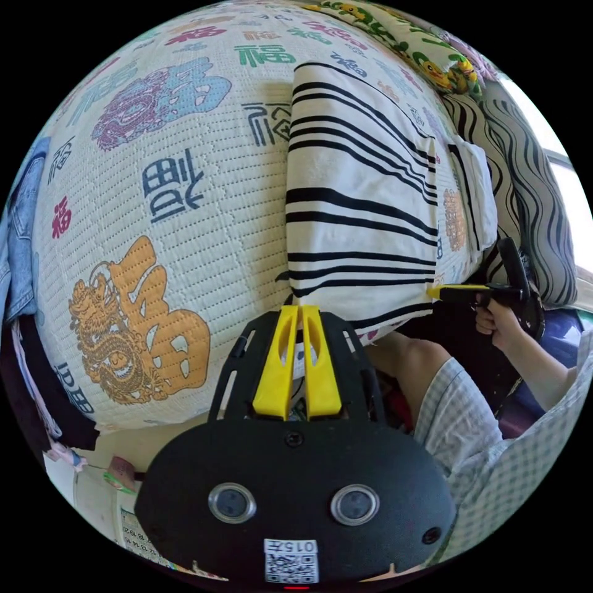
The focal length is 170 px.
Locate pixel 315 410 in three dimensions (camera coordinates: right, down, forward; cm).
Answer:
(0.6, 4.2, 6.0)

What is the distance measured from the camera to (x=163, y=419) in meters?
0.15

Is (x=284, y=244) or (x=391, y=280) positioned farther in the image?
(x=391, y=280)

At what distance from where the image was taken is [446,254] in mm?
293

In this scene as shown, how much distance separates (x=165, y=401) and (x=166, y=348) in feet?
0.23

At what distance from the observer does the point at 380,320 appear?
0.744 ft

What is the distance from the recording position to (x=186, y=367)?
149mm

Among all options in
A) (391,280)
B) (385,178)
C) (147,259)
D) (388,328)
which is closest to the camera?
(147,259)

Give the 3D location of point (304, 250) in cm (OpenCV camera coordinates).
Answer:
(0.4, -4.8, 15.5)

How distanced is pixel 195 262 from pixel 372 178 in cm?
20.4

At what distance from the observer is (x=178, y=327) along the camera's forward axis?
13.9cm

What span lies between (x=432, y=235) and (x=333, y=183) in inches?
8.45

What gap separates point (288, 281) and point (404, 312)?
0.653 ft

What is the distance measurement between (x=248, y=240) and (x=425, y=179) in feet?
1.01

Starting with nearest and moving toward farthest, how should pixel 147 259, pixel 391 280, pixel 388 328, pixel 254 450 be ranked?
1. pixel 254 450
2. pixel 147 259
3. pixel 391 280
4. pixel 388 328

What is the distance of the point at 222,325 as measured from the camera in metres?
0.16

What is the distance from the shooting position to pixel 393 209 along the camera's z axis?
181 millimetres

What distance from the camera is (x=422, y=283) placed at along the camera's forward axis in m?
0.25

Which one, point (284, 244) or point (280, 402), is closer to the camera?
point (280, 402)

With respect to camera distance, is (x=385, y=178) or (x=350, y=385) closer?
(x=350, y=385)

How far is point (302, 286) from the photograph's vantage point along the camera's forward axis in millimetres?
163

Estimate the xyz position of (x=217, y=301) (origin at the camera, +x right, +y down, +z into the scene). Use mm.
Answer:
(-76, -1, 150)

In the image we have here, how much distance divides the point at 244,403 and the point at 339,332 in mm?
62
